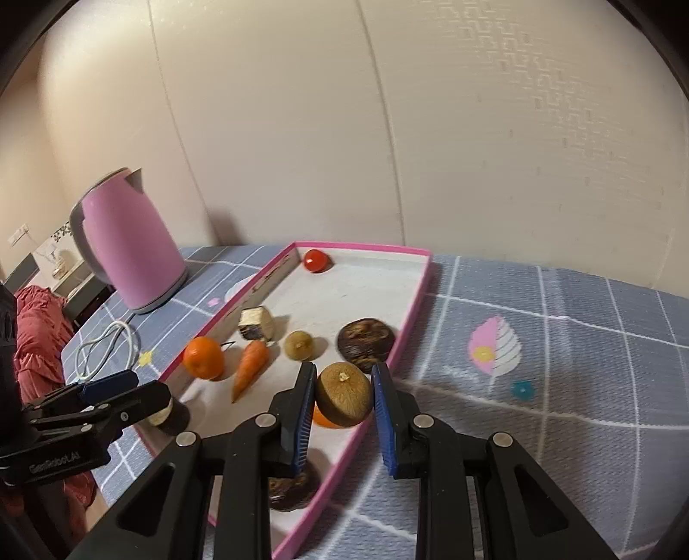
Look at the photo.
Question: What's the straight distance from the kiwi @ (x=343, y=387) over to the kettle @ (x=120, y=234)?
Answer: approx 40.9 centimeters

Question: What's the straight distance from the carrot @ (x=257, y=354) over to the tray @ (x=369, y=281)?
Answer: approx 14.4 centimeters

Question: Estimate the camera's range to the tray @ (x=369, y=281).
Answer: It's 29.2 centimeters away.

